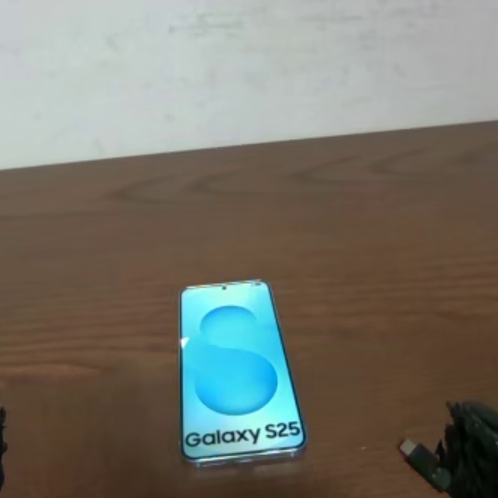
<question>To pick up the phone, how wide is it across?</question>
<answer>About 6.7 centimeters.</answer>
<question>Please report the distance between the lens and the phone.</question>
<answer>About 27.4 centimeters.</answer>
